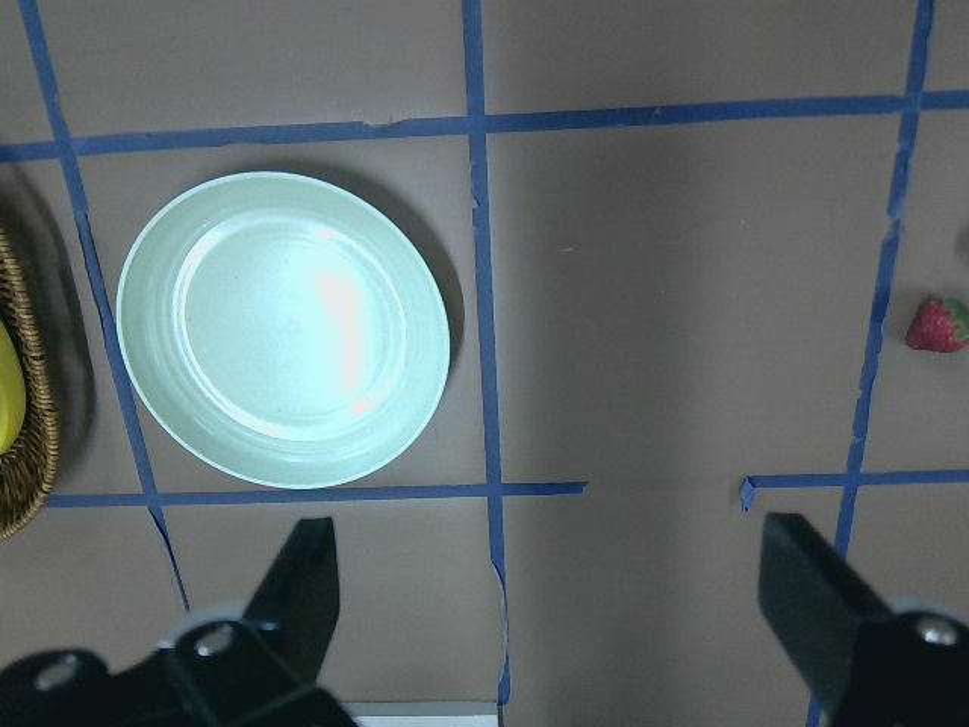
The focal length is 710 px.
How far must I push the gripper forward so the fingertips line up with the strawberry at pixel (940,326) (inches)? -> Roughly 10.1 inches ahead of the tips.
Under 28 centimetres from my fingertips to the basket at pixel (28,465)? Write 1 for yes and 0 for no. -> 0
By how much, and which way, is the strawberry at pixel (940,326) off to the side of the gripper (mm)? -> Looks like 237 millimetres right.
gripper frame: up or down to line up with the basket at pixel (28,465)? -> It's down in the gripper's frame.
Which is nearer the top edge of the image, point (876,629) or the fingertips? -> The fingertips are nearer the top of the image than point (876,629).
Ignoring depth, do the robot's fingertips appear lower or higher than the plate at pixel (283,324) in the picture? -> In the picture, the robot's fingertips appear lower than the plate at pixel (283,324).
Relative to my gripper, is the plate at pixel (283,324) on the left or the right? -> It's left for the plate at pixel (283,324).
